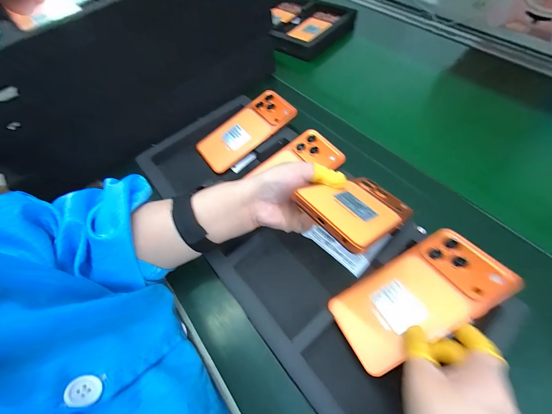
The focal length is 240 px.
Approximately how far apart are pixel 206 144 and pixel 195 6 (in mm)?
191

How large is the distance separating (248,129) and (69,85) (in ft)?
0.849

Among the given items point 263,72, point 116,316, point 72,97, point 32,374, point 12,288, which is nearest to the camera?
point 32,374

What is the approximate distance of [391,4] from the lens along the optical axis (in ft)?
2.121

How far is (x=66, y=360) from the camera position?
160 mm

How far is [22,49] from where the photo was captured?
29.5 centimetres

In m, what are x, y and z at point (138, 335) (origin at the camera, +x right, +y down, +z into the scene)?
(-0.118, 0.110, 0.204)

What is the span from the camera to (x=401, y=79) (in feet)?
2.271

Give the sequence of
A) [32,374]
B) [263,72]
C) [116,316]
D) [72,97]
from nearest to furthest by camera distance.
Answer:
[32,374] < [116,316] < [72,97] < [263,72]

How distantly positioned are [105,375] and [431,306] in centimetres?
27.7

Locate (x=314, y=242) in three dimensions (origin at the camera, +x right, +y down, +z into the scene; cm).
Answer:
(5.1, 4.7, 31.1)

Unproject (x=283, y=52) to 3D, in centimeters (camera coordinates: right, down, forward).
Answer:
(1.8, -36.6, 56.2)

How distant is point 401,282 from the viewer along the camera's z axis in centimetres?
25.1

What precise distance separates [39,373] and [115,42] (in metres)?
0.373

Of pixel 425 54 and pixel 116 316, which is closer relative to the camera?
pixel 116 316

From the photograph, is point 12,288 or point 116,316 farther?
point 116,316

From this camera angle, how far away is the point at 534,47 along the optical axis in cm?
50.6

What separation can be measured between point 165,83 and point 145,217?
0.797ft

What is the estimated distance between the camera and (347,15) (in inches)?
23.30

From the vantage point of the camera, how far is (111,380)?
0.548 ft

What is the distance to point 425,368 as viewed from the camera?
17.8 cm

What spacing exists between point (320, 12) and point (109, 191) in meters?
0.684
